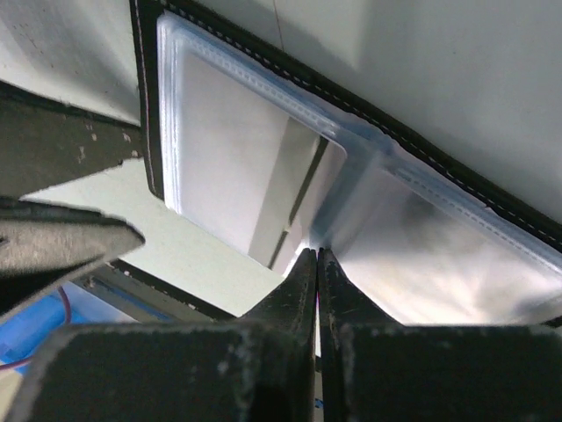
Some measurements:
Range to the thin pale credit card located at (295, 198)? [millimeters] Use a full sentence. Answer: The camera is separated from the thin pale credit card located at (295, 198) by 132 millimeters.
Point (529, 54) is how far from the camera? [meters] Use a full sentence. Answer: The distance between the lens and point (529, 54) is 0.071 meters.
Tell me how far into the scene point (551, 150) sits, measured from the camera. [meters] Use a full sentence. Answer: Point (551, 150) sits 0.081 meters from the camera.
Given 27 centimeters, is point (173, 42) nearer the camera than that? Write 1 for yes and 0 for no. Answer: 1
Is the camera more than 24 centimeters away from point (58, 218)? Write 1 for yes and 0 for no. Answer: 0
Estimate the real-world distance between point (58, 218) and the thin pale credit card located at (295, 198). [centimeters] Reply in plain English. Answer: Straight-line distance, point (58, 218) to the thin pale credit card located at (295, 198): 7.3 centimeters.
